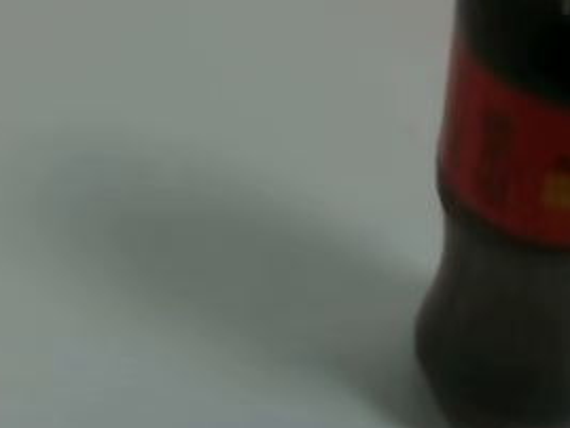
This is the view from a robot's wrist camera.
[INFO] the spot at pixel [499, 304] z-depth: 35 cm.
[INFO] the spot at pixel [238, 24] z-depth: 53 cm.
[INFO] camera range to the spot at pixel [412, 344]: 42 cm.
